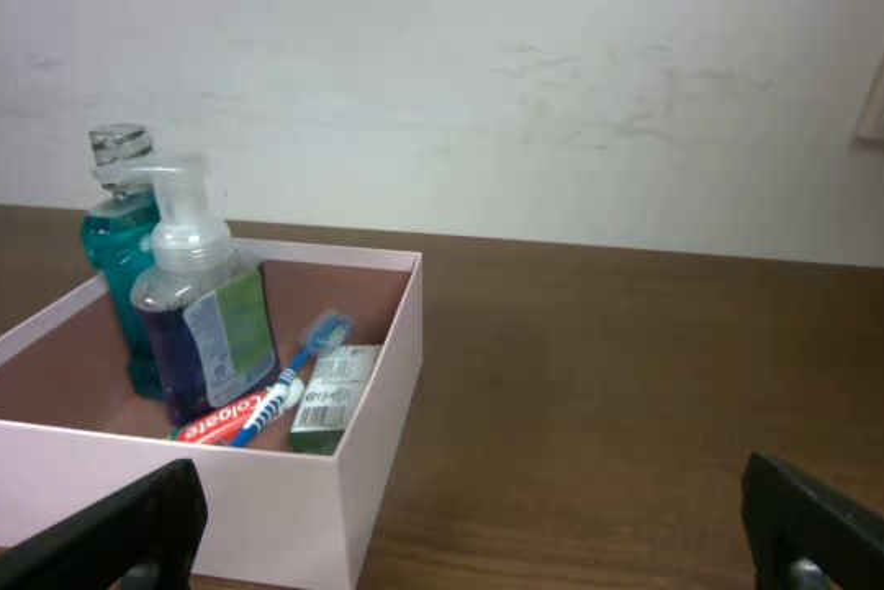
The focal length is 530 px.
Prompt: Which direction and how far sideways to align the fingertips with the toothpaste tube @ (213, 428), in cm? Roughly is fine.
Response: Left: 15 centimeters

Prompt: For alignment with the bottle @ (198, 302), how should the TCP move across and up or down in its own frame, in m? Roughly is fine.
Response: Left: 0.15 meters and down: 0.06 meters

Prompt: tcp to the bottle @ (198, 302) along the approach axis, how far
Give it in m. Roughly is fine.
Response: Approx. 0.20 meters

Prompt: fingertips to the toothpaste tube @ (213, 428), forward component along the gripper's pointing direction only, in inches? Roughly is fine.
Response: Approx. 7 inches

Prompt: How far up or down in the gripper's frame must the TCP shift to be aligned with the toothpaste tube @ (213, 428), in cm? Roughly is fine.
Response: Down: 14 centimeters

